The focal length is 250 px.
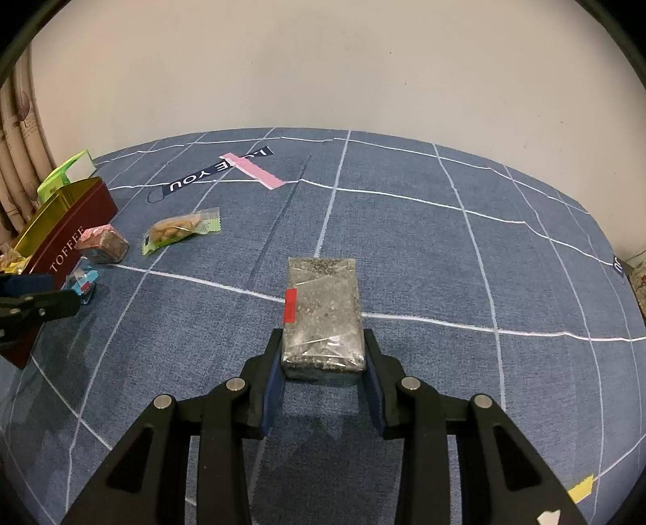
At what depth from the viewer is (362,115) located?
30.7 centimetres

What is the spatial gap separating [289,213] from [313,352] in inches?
5.04

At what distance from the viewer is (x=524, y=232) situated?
18.9 centimetres

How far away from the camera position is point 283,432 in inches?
3.83

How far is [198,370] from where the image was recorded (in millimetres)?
114

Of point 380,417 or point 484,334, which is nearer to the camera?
point 380,417

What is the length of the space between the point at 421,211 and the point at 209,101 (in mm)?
387

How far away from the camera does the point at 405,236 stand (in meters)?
0.179

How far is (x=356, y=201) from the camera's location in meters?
0.206

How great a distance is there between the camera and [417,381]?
77 millimetres

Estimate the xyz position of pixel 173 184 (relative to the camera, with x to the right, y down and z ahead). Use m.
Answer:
(-0.175, -0.106, 0.241)

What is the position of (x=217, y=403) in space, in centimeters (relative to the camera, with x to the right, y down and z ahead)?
(-3.3, 4.1, 6.6)

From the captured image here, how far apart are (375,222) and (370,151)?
142mm

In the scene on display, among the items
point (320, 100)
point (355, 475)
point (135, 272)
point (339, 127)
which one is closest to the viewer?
point (355, 475)

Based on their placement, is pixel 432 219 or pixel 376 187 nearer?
pixel 432 219

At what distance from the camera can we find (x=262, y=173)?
0.786ft

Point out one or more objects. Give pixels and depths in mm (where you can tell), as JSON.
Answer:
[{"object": "tin", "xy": [76, 238]}, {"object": "blue cloth", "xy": [443, 262], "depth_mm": 163}]

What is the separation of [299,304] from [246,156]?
23.9 cm
